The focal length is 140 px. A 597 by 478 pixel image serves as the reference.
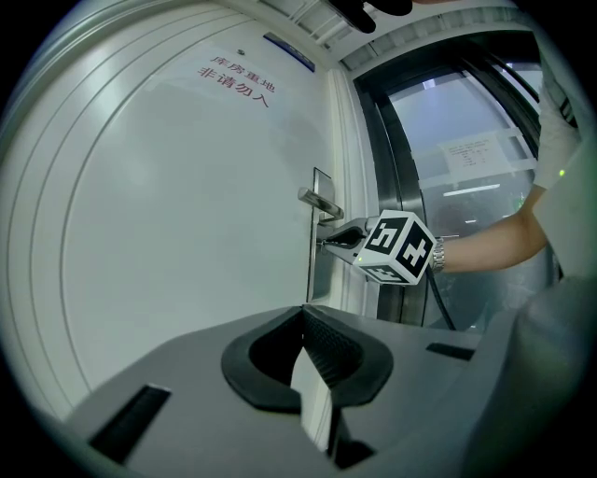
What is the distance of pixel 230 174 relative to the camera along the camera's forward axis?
207 mm

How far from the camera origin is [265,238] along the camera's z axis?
0.24 metres

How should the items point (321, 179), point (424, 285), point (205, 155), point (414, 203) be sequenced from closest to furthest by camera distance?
1. point (205, 155)
2. point (321, 179)
3. point (424, 285)
4. point (414, 203)

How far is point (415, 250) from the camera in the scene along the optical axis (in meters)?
0.13

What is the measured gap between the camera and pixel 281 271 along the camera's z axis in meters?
0.26

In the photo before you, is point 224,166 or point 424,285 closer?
point 224,166

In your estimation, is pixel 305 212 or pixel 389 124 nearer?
pixel 305 212

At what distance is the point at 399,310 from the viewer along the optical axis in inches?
20.34

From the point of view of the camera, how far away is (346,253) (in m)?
0.25

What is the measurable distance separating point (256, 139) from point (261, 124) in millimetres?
47

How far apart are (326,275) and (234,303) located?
21.4 cm

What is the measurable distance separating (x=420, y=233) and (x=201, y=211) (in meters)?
0.28

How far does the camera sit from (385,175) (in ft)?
1.93

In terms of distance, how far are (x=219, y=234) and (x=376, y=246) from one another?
0.707 feet

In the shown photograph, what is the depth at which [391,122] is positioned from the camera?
63.2 centimetres

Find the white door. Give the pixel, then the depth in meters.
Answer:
(187, 204), 0.163 meters

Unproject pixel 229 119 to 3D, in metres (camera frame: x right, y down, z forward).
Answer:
(-0.130, -0.221, 0.201)

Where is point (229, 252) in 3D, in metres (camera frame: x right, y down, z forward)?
(-0.106, 0.022, 0.201)
